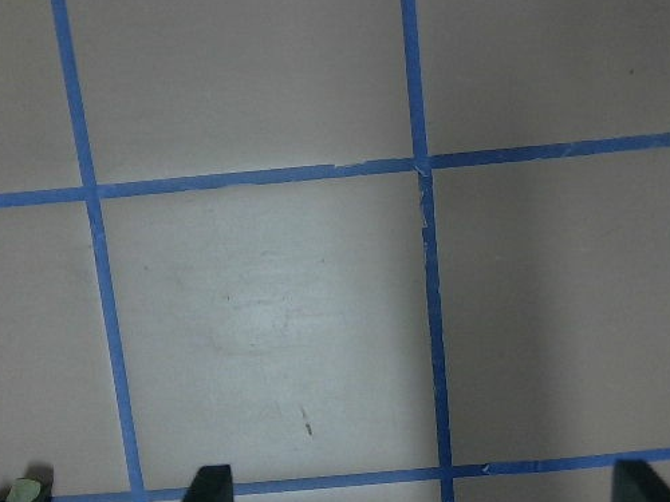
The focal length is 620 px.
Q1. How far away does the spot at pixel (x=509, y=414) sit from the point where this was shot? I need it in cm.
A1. It's about 47.1 cm away.

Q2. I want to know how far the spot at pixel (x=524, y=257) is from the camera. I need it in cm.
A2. 44.9 cm, roughly.

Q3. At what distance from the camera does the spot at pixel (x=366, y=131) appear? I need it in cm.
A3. 44.1 cm from the camera.

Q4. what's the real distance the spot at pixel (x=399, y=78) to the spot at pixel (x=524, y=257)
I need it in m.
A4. Straight line: 0.158 m.

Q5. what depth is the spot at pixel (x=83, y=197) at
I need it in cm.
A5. Approximately 46.2 cm.

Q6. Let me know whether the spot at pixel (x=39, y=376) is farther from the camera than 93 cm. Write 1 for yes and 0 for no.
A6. 0

